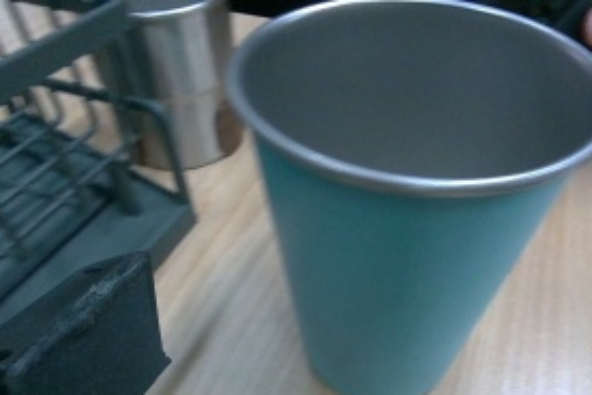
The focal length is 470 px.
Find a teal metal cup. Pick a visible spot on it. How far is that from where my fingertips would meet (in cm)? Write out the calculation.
Where the fingertips would meet: pixel (376, 289), depth ≈ 11.4 cm
Teal metal cup: pixel (425, 110), depth ≈ 14.9 cm
Ahead = object depth - fingertip depth = 14.9 - 11.4 = 3.5 cm
Right of the fingertips ≈ 1.9 cm
Down from the fingertips ≈ -5.5 cm
Straight-line distance = √(ahead² + right² + down²) = √(3.5² + 1.9² + (-5.5)²) = 6.8 cm
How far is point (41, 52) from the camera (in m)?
0.128
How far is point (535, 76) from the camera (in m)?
0.122
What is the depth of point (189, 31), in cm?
20.7
